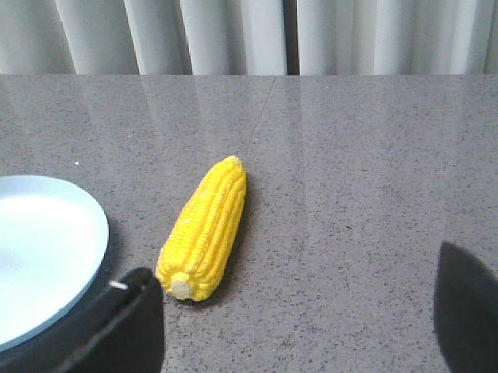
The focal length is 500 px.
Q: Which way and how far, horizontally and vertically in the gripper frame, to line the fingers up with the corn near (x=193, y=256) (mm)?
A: It's 77 mm to the left and 119 mm down in the gripper's frame.
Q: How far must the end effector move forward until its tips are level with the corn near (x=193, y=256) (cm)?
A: About 21.7 cm, forward only.
